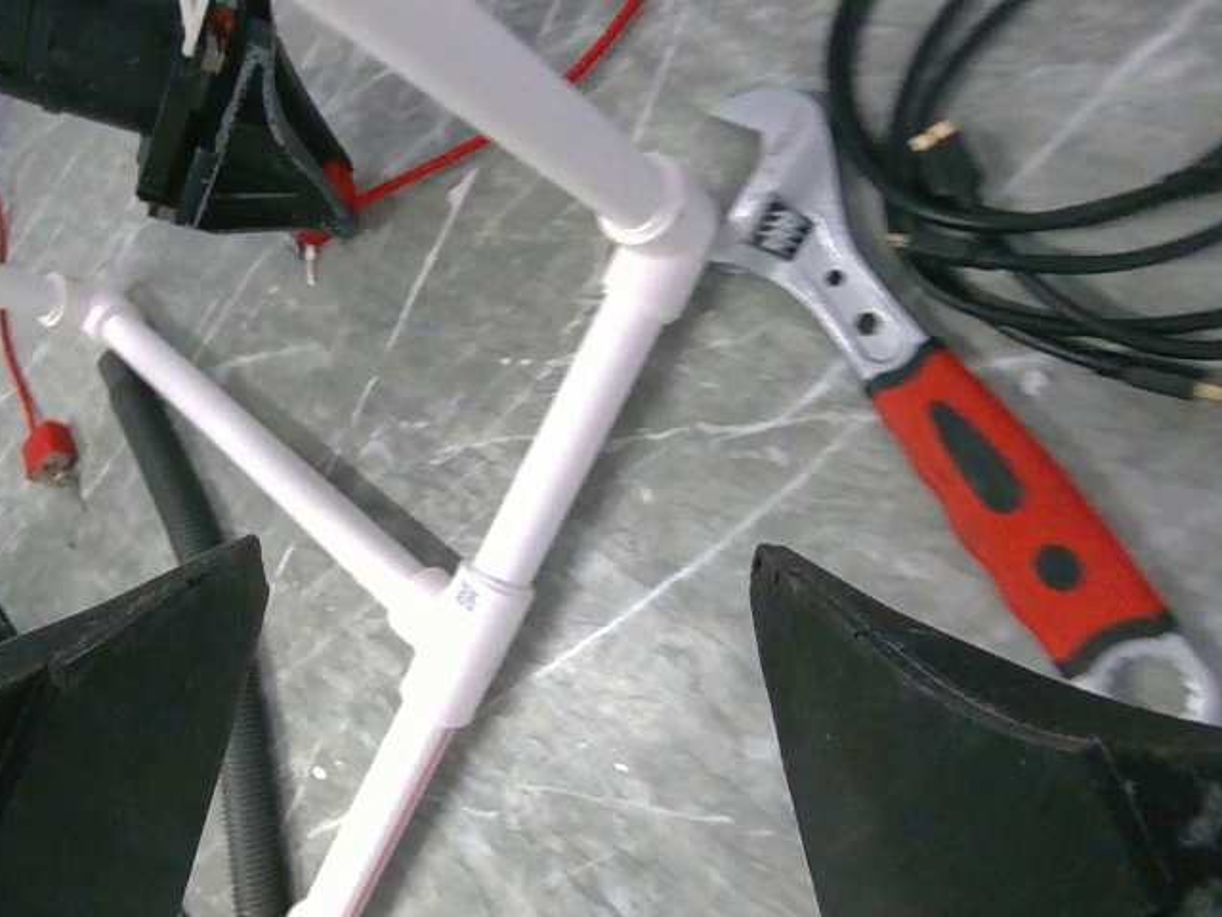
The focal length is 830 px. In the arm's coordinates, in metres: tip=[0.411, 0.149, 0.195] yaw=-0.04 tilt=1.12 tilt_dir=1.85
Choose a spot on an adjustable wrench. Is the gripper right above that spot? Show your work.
Adjustable wrench: pixel (1079, 597)
Going straight down, the gripper lands at: (797, 571)
Offset right in the image ≈ 0.085 m
Offset up in the image ≈ -0.009 m
Image right, in the arm's axes = (cos(yaw), sin(yaw)) = (cos(-0.04), sin(-0.04)) = (0.999, -0.040)
Image up, in the arm's axes = (-sin(yaw), cos(yaw)) = (0.040, 0.999)
Move = offset right × image right + offset up × image up = 0.085 × (0.999, -0.040) + (-0.009) × (0.040, 0.999) = (0.085, -0.012) m
New position = tip + move = (0.411, 0.149) + (0.085, -0.012) = (0.496, 0.137) m
Length of the move = √(0.085² + (-0.012)²) = 0.086 m
Lined up (within 0.02 m)? 0.086 ≥ 0.02, so no
